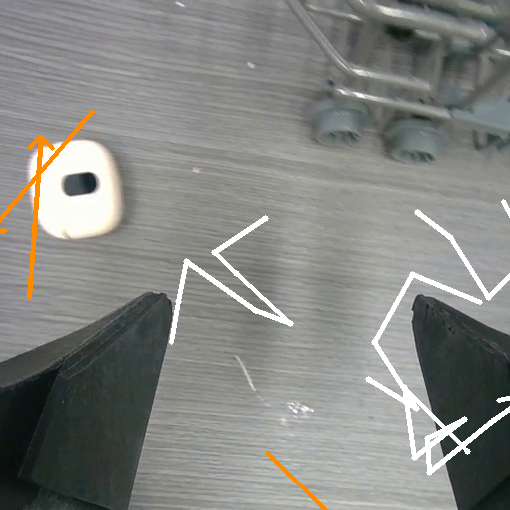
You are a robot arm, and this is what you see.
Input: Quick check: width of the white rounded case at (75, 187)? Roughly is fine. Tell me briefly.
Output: Side to side, the width of the white rounded case at (75, 187) is about 5 cm.
